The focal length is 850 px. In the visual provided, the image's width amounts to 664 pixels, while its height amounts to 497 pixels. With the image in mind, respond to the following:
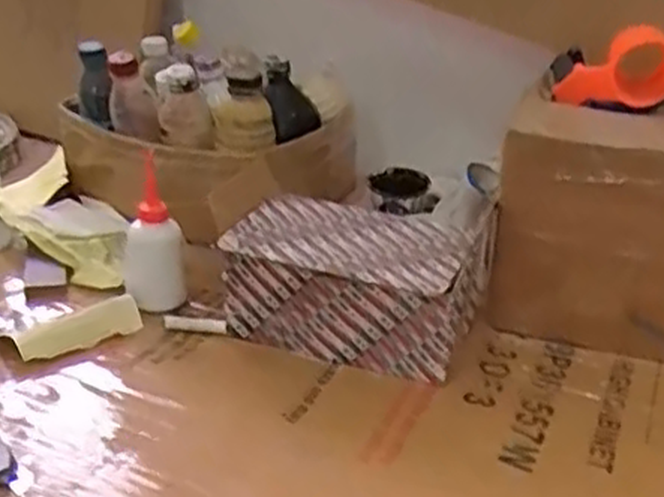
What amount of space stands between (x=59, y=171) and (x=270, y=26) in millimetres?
289

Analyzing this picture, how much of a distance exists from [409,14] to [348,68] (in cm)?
10.7

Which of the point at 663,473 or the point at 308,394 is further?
the point at 308,394

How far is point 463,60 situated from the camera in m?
1.109

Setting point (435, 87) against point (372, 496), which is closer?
point (372, 496)

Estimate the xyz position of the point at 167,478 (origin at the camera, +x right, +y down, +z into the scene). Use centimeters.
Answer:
(-12.9, 18.1, 67.8)

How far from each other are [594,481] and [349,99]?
0.543 metres

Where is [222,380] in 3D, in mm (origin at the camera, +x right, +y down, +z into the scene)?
(-98, 120, 777)

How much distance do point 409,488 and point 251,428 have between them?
0.485 feet

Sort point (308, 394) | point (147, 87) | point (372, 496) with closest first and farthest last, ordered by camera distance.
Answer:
point (372, 496) < point (308, 394) < point (147, 87)

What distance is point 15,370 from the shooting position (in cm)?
74.9

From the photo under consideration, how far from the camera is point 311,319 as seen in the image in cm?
78.4

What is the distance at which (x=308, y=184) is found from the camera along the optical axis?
996 mm

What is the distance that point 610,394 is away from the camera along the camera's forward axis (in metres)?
0.767

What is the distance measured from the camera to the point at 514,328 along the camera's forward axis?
89.5 cm

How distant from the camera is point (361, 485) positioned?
25.87 inches

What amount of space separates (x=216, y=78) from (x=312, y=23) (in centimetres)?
13.8

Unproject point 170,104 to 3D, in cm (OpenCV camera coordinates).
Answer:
(-16.4, -14.7, 88.2)

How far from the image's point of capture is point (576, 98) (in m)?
0.879

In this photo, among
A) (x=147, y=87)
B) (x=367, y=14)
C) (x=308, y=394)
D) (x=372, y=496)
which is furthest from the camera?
(x=367, y=14)

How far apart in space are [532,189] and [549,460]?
247mm

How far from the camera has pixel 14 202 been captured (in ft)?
3.205
